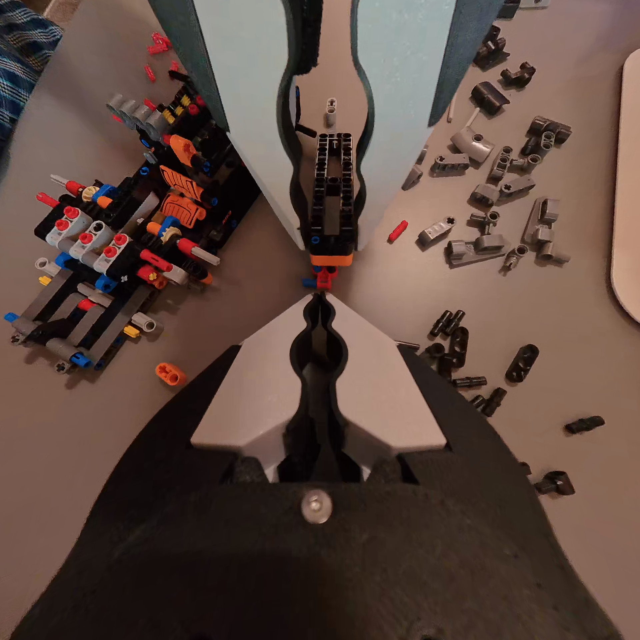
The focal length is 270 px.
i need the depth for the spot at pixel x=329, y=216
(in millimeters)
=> 149mm
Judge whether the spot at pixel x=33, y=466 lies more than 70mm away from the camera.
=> Yes
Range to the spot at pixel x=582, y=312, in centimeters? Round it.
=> 15cm
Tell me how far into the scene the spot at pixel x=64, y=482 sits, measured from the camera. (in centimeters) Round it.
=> 14cm
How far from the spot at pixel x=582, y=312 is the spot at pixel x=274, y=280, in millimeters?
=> 179mm
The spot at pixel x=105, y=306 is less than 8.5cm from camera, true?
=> No
